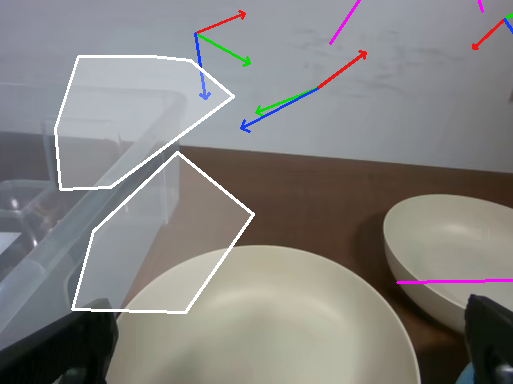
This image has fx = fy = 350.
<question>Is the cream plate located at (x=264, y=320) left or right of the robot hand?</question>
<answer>For the cream plate located at (x=264, y=320), it's left.</answer>
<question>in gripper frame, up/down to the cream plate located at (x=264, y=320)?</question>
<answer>Around 15.9 cm down, I think.</answer>
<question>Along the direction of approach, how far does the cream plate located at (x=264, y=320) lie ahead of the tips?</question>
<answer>15.8 cm along the approach axis.</answer>
